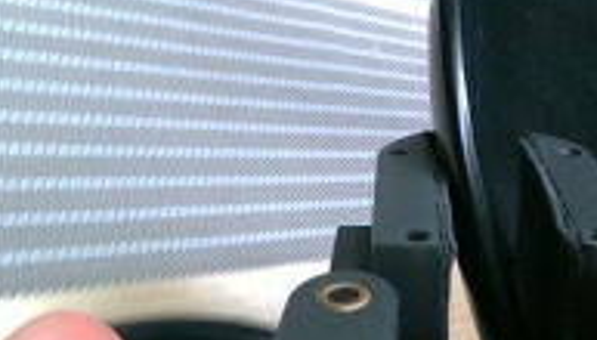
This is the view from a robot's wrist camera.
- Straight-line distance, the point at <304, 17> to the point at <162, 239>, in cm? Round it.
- approx 15 cm
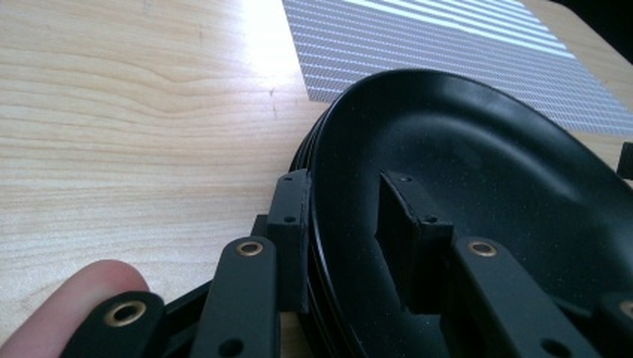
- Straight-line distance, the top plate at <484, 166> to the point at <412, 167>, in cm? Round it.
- approx 6 cm
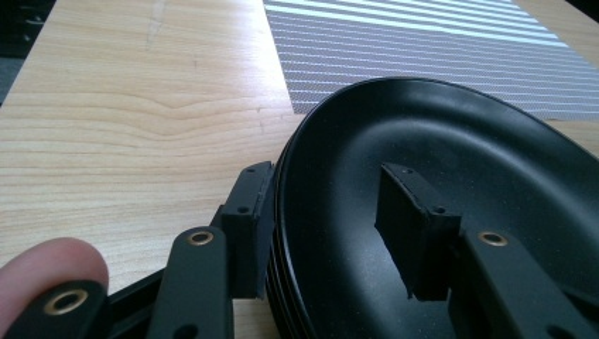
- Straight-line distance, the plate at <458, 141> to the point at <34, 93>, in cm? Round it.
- approx 27 cm
